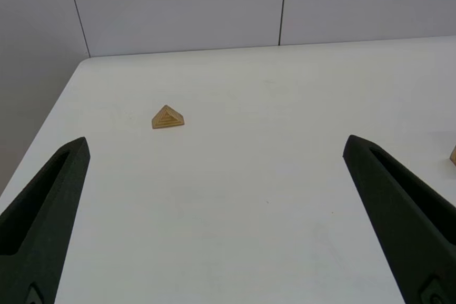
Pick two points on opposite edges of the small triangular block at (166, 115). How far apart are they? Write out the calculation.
Real span ≈ 4.1 cm
Opposite edges: (153, 117), (180, 114)
Span in the image = √((180 − 153)² + (117 − 114)²) = 27 px
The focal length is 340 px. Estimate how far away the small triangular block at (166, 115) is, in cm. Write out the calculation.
Depth = focal length × real span / span in the image = 340 × 4.1 / 27 = 51.6 cm
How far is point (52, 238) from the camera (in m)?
0.085
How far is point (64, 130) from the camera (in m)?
0.515
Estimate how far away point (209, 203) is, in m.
0.387
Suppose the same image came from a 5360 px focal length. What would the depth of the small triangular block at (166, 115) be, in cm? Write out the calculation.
Depth = focal length × real span / span in the image = 5360 × 4.1 / 27 = 813.9 cm
